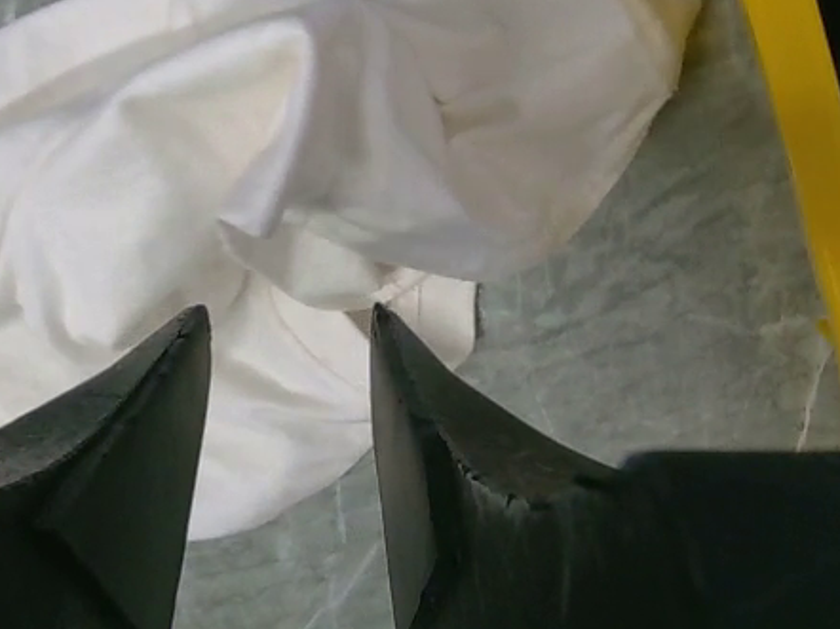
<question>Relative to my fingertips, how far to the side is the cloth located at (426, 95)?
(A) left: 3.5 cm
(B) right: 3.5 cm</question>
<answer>(B) right: 3.5 cm</answer>
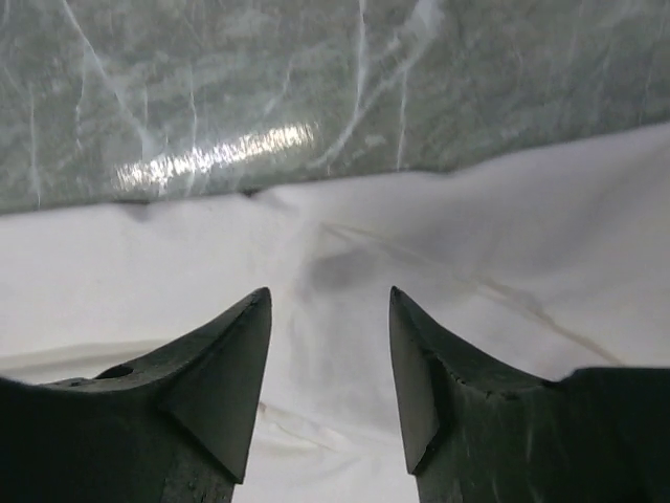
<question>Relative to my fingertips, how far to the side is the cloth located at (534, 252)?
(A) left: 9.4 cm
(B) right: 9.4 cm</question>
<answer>(B) right: 9.4 cm</answer>
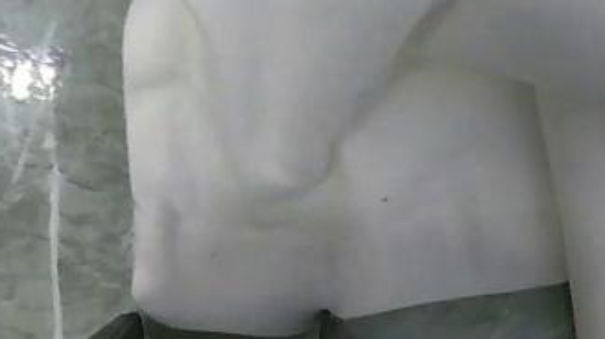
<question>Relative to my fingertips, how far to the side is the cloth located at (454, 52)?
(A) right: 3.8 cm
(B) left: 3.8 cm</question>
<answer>(A) right: 3.8 cm</answer>
